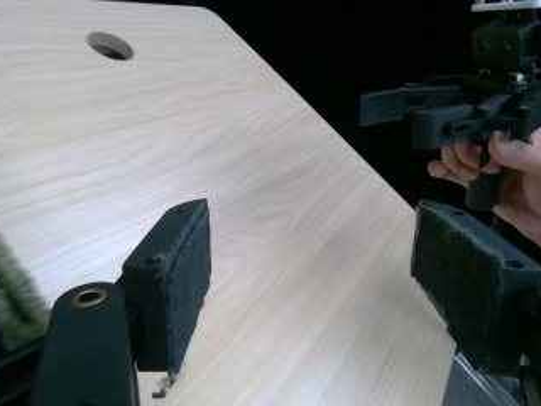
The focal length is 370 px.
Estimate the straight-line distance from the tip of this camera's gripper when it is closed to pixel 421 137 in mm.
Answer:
148

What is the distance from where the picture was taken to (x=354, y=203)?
477mm

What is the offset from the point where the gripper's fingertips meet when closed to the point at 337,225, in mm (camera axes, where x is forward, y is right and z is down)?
(318, 65, 20)

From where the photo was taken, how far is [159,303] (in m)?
0.071

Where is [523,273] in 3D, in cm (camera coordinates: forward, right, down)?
(6.7, 4.7, 1.3)

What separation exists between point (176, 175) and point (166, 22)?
0.924ft

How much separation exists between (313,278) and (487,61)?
23.7 cm

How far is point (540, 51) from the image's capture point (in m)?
0.247

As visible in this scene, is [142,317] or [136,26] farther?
[136,26]

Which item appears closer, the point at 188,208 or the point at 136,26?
the point at 188,208

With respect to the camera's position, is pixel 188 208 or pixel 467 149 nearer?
pixel 188 208

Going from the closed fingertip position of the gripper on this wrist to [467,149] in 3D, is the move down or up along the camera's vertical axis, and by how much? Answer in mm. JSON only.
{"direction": "up", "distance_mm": 49}

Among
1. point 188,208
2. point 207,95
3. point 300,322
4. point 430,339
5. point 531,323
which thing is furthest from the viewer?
point 207,95

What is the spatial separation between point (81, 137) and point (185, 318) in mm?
293

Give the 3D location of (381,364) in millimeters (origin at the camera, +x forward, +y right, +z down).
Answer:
(337, 103, 150)

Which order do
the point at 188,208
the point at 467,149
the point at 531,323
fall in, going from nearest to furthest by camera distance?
the point at 531,323 → the point at 188,208 → the point at 467,149

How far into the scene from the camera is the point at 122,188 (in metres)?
0.311

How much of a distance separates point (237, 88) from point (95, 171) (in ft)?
0.829

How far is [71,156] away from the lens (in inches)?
12.00

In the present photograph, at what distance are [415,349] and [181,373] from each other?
246 mm

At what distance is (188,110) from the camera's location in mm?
417

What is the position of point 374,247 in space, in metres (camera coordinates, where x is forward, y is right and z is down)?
(0.441, 0.126, 0.054)

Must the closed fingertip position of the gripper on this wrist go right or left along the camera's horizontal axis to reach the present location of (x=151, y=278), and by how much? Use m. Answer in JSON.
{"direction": "left", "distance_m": 0.036}

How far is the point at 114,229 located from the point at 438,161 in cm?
28.6

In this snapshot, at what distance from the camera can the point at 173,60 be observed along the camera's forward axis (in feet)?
1.522

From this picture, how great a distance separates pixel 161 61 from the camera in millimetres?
450

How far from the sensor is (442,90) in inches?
11.31
